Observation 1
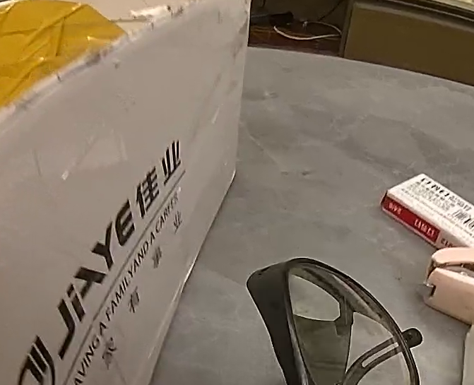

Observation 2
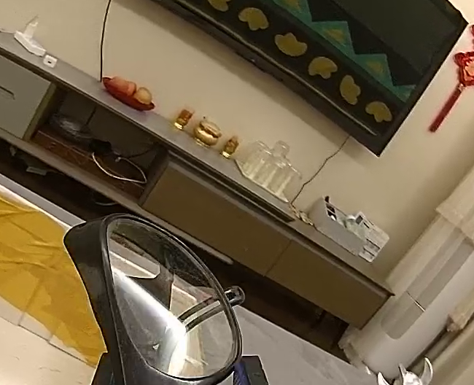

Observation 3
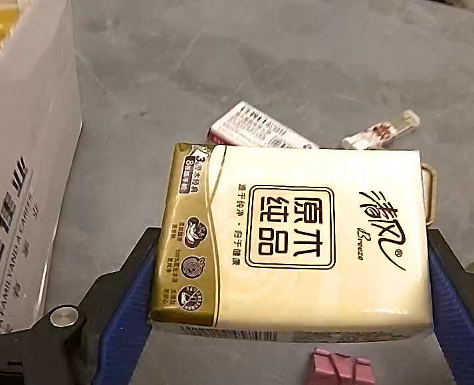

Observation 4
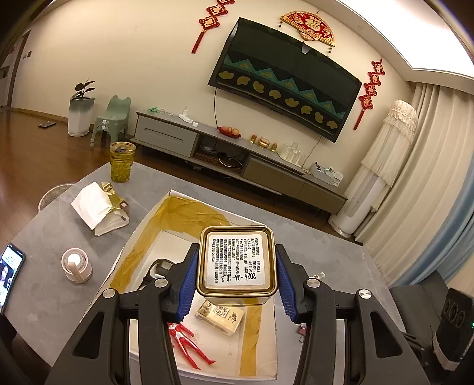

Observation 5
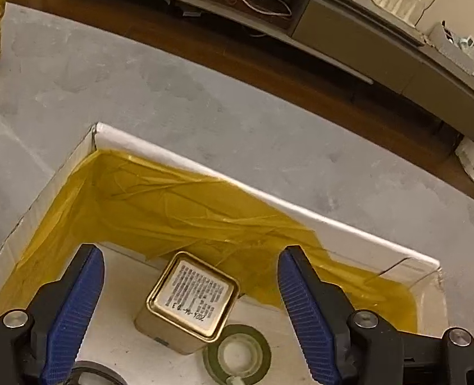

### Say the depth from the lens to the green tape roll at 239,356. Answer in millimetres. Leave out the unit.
231

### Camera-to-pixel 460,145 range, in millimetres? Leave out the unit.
1654

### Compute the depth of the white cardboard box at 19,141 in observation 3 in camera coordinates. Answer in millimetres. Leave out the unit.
158

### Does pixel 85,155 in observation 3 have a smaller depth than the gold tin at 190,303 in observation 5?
No

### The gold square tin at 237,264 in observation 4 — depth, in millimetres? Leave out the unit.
100

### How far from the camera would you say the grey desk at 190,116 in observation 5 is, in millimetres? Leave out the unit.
361

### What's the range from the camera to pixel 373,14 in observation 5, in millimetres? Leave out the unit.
1166

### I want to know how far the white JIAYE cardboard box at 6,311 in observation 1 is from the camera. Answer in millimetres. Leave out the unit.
74

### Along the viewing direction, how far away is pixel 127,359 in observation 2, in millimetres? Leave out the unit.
95

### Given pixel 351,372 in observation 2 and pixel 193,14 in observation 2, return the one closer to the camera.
pixel 351,372 in observation 2

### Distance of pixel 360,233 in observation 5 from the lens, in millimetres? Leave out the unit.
178

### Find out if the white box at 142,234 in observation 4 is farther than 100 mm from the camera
Yes

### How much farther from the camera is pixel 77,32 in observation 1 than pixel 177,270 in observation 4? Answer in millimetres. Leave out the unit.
161

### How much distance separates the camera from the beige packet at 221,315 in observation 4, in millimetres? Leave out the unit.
270

